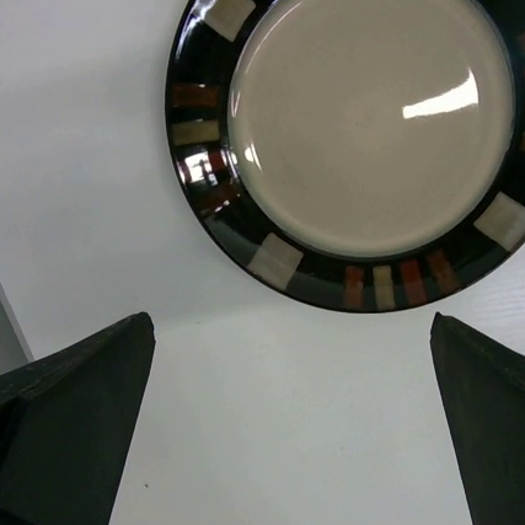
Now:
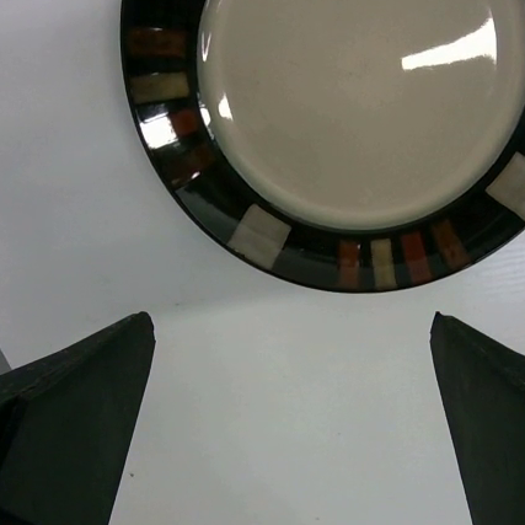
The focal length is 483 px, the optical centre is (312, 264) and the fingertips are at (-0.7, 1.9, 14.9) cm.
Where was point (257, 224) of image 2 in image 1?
[274, 250]
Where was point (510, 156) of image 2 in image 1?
[494, 195]
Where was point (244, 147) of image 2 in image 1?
[264, 183]
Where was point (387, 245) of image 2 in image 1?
[388, 271]
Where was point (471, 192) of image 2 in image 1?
[461, 225]
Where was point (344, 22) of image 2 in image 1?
[353, 80]
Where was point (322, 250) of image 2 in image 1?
[330, 274]
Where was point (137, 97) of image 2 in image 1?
[176, 140]
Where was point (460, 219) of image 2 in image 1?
[451, 249]
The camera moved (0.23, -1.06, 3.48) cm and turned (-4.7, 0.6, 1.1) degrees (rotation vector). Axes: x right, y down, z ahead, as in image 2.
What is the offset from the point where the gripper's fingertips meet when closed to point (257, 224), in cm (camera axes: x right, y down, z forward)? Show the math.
In image 1: (274, 250)
Lens distortion: small
Without the rotation = (274, 250) rotated by (4.7, -0.6, -1.1) degrees = (268, 211)
Disparity in y = 211 − 224 = -13 px
Pixels from centre = 211 − 264 = -53 px
Depth = (focal length × move down − pixels from centre × move ahead) / disparity = (483 × (-1.06) − (-53) × 3.48) / (-13) = (-511.98 − (-184.44)) / (-13) = -327.54 / (-13) = 25.2 cm
Right of the camera = (x − centre x) × depth / focal length = (257 − 312) × 25.2 / 483 = -2.9 cm
Down from the camera = (y − centre y) × depth / focal length = (224 − 264) × 25.2 / 483 = -2.1 cm
Offset = (right, down, depth) − fingertips = (-2.9, -2.1, 25.2) − (-0.7, 1.9, 14.9) = (-2.2, -4.0, 10.3) cm
If I closed now, would that point be between the fingertips? no
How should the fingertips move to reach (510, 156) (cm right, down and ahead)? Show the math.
In image 1: (494, 195)
Lens distortion: small
Without the rotation = (494, 195) rotated by (4.7, -0.6, -1.1) degrees = (489, 151)
Disparity in x = 489 − 510 = -21 px
Pixels from centre = 489 − 312 = 177 px
Depth = (focal length × move right − pixels from centre × move ahead) / disparity = (483 × 0.23 − 177 × 3.48) / (-21) = (111.09 − 615.96) / (-21) = -504.87 / (-21) = 24.0 cm
Right of the camera = (x − centre x) × depth / focal length = (510 − 312) × 24.0 / 483 = 9.8 cm
Down from the camera = (y − centre y) × depth / focal length = (156 − 264) × 24.0 / 483 = -5.4 cm
Offset = (right, down, depth) − fingertips = (9.8, -5.4, 24.0) − (-0.7, 1.9, 14.9) = (10.5, -7.3, 9.1) cm
If I closed now, would that point be between the fingertips? no
